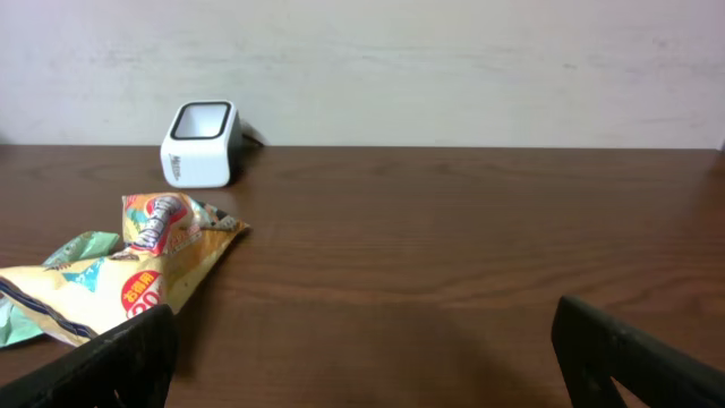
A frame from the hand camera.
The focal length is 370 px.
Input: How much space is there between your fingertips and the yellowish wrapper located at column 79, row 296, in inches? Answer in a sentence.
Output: The separation between the fingertips and the yellowish wrapper located at column 79, row 296 measures 8.7 inches.
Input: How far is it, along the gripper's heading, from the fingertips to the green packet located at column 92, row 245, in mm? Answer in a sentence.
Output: Moving straight along its axis, the tool tip reaches the level of the green packet located at column 92, row 245 after 223 millimetres.
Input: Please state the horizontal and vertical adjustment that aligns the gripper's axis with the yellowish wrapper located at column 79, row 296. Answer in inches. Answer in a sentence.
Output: The in-plane displacement from the gripper axis to the yellowish wrapper located at column 79, row 296 amounts to 6.9 inches left and 3.0 inches down.
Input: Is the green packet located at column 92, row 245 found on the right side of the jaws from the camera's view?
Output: no
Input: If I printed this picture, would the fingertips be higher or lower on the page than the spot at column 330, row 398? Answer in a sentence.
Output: The fingertips are higher in the picture.
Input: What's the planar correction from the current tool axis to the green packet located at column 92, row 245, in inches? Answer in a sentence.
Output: To center the green packet located at column 92, row 245 on the tool axis, the gripper moves 10.0 inches left and 4.3 inches down.
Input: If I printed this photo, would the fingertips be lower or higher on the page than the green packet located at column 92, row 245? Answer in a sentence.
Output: The fingertips are lower in the photo.
